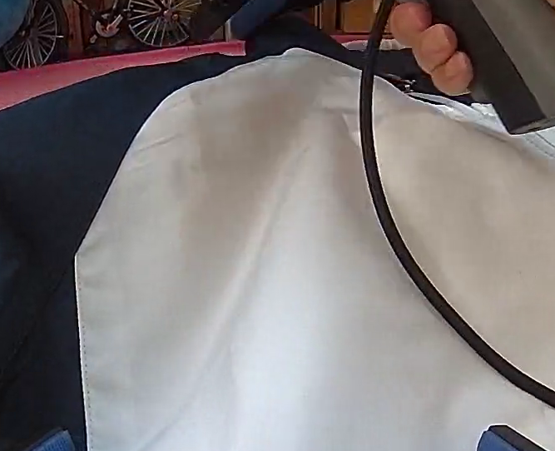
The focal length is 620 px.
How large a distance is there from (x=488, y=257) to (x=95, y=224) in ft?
0.39

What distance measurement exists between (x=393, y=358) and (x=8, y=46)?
39.6 cm

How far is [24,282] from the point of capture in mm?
163

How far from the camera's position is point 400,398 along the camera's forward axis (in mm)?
149

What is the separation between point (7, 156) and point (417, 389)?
0.441 feet

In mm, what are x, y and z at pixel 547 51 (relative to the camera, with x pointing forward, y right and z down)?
(183, 87, -58)

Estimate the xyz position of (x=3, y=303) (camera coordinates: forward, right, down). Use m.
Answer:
(0.155, -0.073, 0.020)

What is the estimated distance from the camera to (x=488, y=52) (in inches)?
7.80

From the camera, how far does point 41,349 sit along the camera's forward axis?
0.15 metres

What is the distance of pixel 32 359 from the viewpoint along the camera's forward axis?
0.499 feet

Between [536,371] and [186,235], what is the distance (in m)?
0.11

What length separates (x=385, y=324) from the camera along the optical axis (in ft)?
0.54

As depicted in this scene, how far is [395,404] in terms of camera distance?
14.7 centimetres

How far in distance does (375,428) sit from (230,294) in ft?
0.18

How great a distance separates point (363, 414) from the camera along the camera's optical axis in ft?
0.47

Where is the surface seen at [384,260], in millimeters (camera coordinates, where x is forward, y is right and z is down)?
(181, 32, 10)

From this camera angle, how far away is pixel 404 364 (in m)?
0.16

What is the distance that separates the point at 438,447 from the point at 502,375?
1.15 inches
